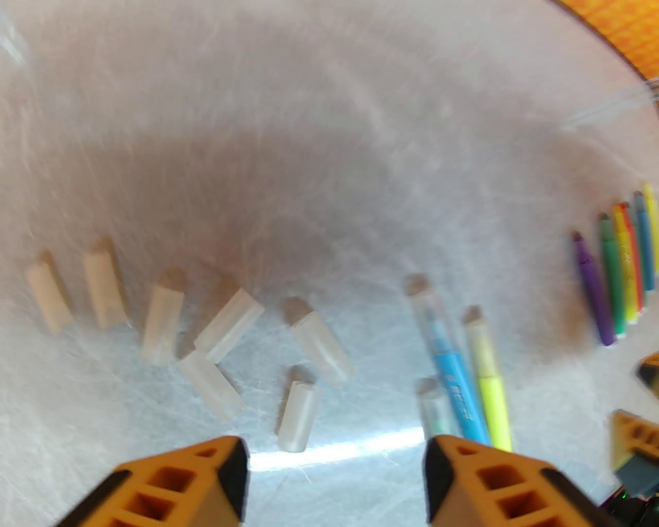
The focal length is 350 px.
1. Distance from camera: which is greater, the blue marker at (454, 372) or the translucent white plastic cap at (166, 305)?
the blue marker
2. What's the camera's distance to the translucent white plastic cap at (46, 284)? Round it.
0.14 m
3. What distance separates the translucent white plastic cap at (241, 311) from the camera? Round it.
0.16 m
